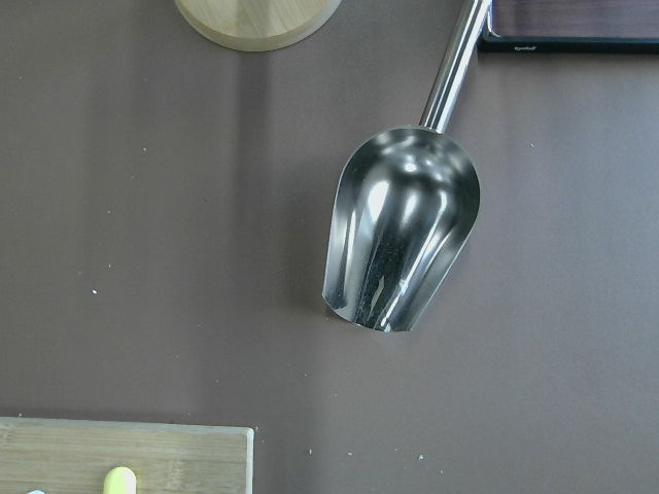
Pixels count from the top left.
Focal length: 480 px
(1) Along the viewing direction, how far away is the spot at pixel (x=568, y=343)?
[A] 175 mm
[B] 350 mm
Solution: B
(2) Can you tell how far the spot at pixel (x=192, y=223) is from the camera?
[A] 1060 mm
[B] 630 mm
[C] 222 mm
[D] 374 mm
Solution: D
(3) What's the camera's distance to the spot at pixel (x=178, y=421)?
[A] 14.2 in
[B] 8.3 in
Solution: A
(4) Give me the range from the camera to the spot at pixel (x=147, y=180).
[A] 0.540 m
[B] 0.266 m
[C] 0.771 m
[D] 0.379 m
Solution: D
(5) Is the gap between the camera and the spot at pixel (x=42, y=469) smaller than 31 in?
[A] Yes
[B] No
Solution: A
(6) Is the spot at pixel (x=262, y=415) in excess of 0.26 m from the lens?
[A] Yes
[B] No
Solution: A
